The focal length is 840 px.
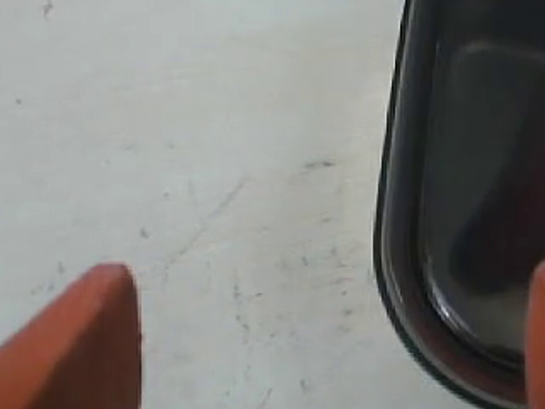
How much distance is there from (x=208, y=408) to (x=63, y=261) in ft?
0.222

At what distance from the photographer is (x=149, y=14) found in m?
0.316

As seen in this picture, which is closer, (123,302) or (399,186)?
(123,302)

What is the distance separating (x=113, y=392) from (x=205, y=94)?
0.206m

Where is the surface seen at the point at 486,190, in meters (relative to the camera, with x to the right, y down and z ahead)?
(0.076, -0.005, 0.297)

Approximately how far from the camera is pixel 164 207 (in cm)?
29.4

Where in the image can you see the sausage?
(540,169)

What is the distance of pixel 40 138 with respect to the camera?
0.986 feet

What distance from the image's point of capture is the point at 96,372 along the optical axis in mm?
104

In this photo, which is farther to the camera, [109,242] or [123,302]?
[109,242]

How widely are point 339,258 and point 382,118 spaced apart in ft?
0.179

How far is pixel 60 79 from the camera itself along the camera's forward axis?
307 millimetres

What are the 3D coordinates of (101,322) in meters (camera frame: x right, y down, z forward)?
(-0.020, 0.014, 0.104)

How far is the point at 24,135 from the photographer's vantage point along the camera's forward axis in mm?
301

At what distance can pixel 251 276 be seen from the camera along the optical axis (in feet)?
0.943

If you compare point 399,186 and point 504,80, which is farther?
point 504,80

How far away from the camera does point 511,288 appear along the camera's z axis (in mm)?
288

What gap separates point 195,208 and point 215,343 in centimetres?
4.6
